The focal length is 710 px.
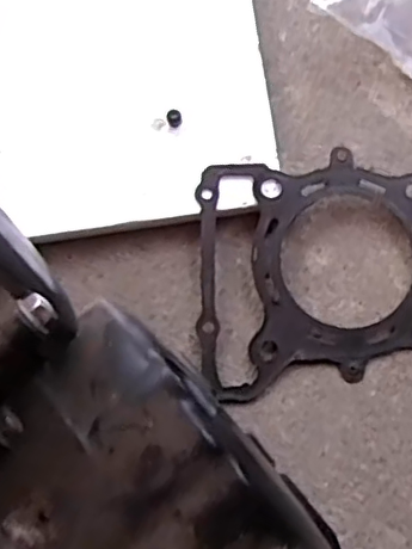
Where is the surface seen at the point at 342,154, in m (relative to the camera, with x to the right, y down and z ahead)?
(0.081, -0.072, 0.415)

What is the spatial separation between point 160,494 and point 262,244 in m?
0.240

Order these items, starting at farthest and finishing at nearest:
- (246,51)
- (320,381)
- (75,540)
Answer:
(246,51), (320,381), (75,540)

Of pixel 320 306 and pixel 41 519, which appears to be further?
pixel 320 306

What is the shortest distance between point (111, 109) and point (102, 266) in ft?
0.316

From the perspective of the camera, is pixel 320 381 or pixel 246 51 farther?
pixel 246 51

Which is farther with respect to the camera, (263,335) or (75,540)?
(263,335)

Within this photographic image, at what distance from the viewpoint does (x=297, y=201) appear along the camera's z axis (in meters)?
0.413

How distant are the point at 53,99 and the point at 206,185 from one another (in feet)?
0.360

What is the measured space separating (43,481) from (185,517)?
37 millimetres

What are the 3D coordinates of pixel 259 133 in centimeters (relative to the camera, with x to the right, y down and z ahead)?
(3.3, -8.6, 42.5)

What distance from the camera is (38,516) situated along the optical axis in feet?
0.600

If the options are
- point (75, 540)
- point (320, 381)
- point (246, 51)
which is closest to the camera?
point (75, 540)

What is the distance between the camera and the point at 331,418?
1.289ft

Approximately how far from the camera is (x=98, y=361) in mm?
204

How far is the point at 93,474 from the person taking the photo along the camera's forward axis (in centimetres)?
18.7

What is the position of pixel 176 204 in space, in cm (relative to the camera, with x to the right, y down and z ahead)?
(-1.7, -4.1, 41.5)

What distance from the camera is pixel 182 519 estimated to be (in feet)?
0.599

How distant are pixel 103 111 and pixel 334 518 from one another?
0.269 m

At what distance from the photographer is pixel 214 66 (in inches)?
17.17

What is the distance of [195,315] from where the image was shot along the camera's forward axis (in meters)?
0.414

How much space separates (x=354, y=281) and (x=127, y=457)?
25.2 centimetres

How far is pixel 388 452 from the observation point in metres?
0.382
